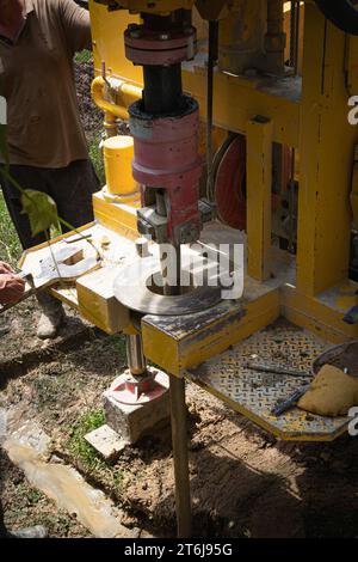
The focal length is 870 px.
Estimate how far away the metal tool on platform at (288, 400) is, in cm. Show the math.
Edge pixels: (271, 412), (307, 389)
True size ~ 13.0 cm
Size in pixels = sqrt((307 - 271)**2 + (412 - 389)**2) = 43 px
Depth = focal length * true size / size in pixels = 870 * 13.0 / 43 = 263.0 cm
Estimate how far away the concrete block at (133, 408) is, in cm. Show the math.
Edge pixels: (128, 370), (128, 443)
True size ~ 32.0 cm
Size in pixels = 443 - 370 = 73 px
Depth = focal length * true size / size in pixels = 870 * 32.0 / 73 = 381.4 cm
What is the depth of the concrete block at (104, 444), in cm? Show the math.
Edge pixels: (93, 429), (119, 454)
True size ~ 16.0 cm
Size in pixels = sqrt((119 - 93)**2 + (454 - 429)**2) = 36 px
Depth = focal length * true size / size in pixels = 870 * 16.0 / 36 = 386.7 cm
